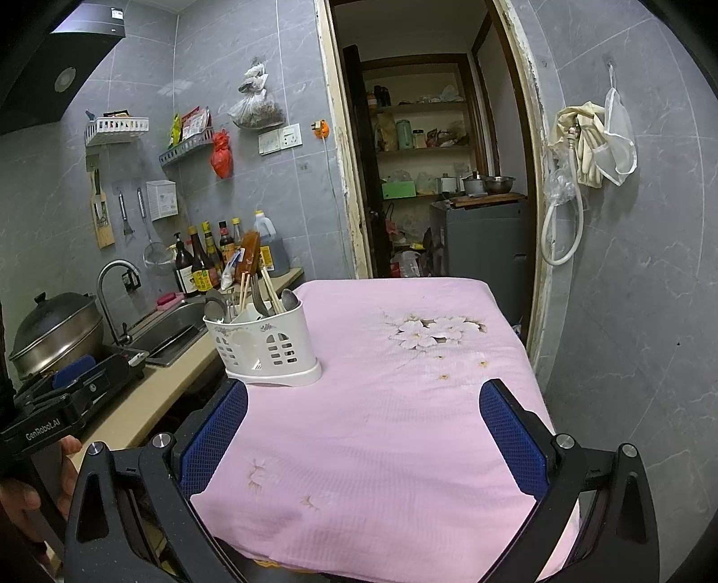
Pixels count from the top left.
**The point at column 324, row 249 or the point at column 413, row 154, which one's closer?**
The point at column 324, row 249.

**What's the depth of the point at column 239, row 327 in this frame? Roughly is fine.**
About 38 centimetres.

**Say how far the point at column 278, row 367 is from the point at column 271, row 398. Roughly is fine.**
About 5 centimetres.

